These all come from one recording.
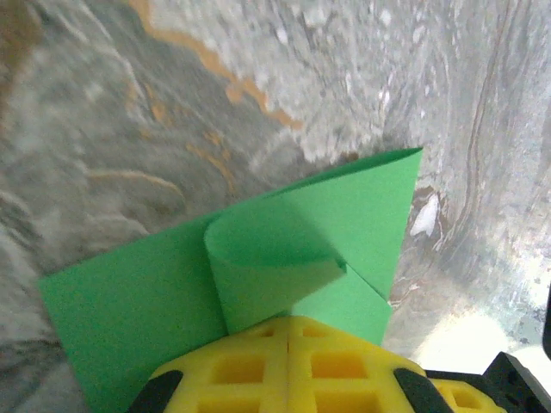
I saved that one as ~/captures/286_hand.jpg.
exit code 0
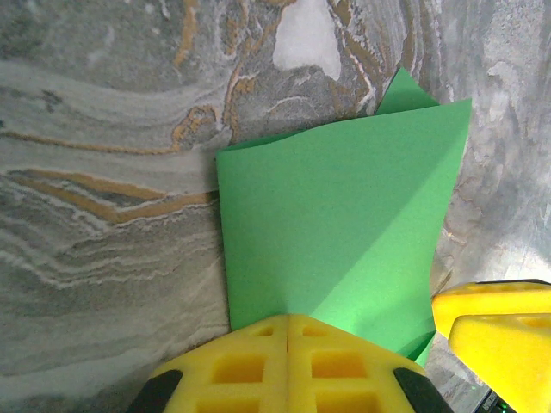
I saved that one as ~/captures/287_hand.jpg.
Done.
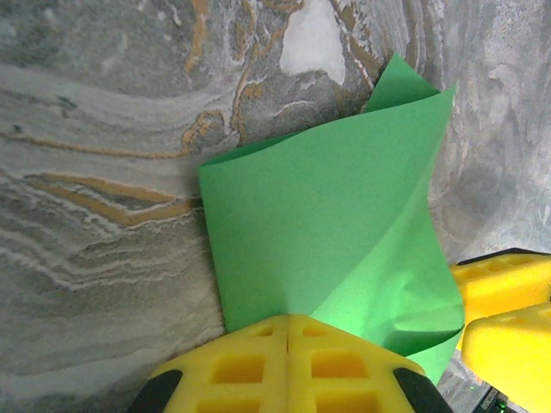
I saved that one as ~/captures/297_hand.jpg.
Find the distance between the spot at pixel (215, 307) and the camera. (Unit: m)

0.076 metres

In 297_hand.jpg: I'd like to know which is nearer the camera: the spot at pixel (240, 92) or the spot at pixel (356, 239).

the spot at pixel (240, 92)

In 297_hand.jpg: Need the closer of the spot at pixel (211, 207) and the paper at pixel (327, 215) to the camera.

the spot at pixel (211, 207)

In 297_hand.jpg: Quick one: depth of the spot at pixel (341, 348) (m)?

0.071 metres

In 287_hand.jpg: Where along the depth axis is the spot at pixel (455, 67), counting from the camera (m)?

0.122 metres

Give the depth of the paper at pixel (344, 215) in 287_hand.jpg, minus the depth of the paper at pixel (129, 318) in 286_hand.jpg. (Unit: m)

0.034 metres

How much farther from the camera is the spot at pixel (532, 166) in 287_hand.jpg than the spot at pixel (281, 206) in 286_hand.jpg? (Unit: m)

0.165 metres

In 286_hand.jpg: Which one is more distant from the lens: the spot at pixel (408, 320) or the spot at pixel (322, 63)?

the spot at pixel (408, 320)

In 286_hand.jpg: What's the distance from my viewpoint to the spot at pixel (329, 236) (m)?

0.088 metres

